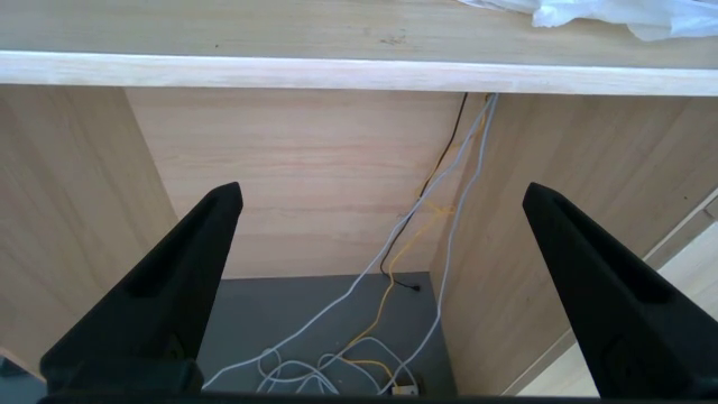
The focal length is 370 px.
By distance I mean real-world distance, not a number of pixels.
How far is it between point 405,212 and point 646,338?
0.903m

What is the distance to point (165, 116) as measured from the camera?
70.8cm

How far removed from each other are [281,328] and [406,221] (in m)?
0.465

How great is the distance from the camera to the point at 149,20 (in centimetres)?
23.1

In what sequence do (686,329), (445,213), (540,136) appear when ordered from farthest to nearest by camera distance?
(445,213), (540,136), (686,329)

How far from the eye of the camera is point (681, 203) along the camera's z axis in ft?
1.249

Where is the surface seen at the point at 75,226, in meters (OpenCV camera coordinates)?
(-0.419, 0.018, 0.539)

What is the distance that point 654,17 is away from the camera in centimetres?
21.5

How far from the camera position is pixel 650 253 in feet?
1.374

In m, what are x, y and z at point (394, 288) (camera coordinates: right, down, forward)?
(0.109, 0.232, 1.130)

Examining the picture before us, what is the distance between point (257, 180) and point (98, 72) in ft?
2.143

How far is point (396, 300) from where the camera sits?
1.110 meters

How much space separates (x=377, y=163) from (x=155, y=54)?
66.8cm

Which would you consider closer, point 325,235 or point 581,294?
point 581,294

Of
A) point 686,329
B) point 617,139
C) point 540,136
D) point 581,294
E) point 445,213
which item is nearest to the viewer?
point 686,329

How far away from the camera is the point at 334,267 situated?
1126mm

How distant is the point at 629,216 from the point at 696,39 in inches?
9.53

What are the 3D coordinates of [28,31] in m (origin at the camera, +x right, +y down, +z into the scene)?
(-0.192, -0.107, 0.211)

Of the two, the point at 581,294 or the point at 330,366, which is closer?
the point at 581,294

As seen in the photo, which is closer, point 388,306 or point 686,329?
point 686,329

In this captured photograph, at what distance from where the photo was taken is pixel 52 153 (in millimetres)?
495

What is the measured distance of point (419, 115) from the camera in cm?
76.9

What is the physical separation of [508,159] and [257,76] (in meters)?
0.590
